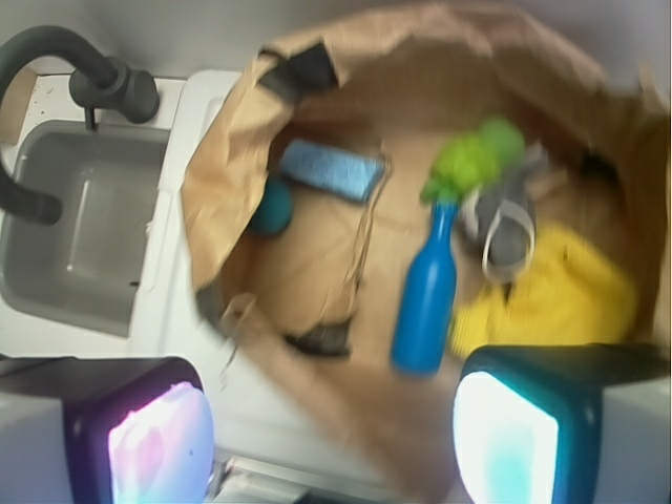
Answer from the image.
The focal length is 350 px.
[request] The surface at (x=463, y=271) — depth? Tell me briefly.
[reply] 24.4 centimetres or so.
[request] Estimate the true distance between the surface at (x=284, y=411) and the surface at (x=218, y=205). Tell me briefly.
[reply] Looks like 17.3 centimetres.
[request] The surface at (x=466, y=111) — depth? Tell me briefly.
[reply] About 24.3 centimetres from the camera.
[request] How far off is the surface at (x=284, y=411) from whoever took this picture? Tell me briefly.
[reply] Depth: 25.9 centimetres.
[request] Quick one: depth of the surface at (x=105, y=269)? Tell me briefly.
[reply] Estimated at 36.7 centimetres.
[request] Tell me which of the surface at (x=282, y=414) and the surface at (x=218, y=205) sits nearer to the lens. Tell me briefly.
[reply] I'd say the surface at (x=218, y=205).
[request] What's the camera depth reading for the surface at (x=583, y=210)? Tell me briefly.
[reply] It's about 24.2 centimetres away.
